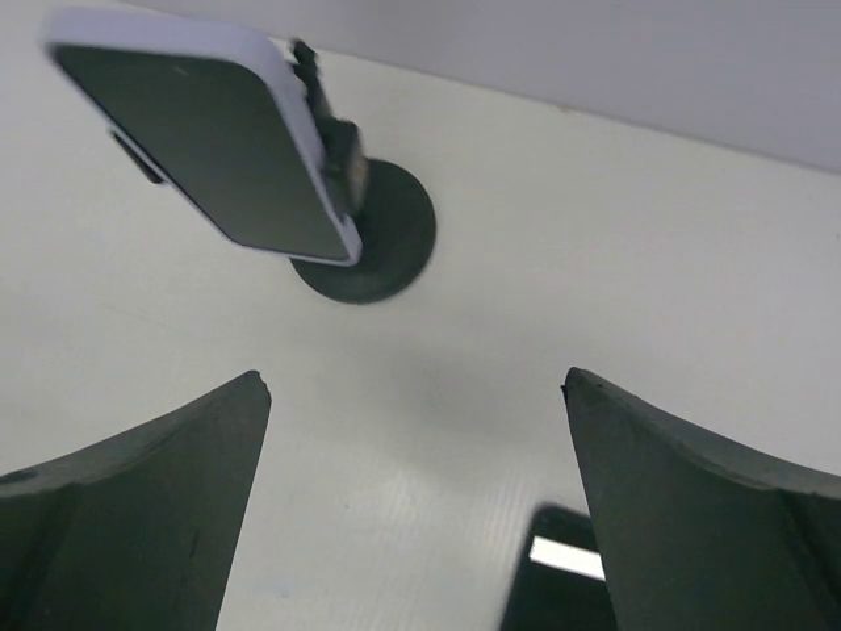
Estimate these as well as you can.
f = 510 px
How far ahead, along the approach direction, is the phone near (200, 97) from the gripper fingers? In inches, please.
2.9
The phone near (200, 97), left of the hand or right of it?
left
